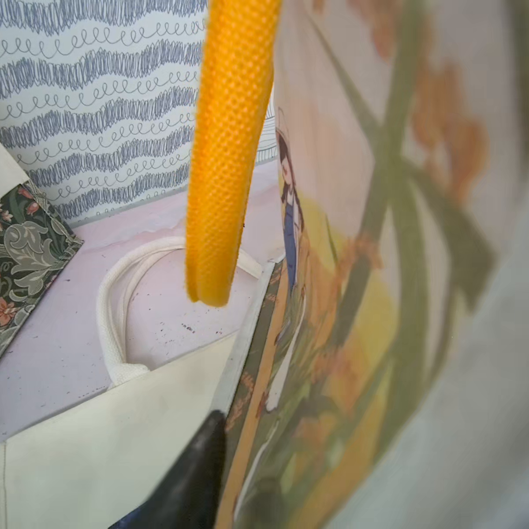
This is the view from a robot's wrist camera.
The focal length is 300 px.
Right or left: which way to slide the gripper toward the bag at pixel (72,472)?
left
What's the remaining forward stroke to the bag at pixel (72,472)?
about 7.7 centimeters
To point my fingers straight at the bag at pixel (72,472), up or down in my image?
down
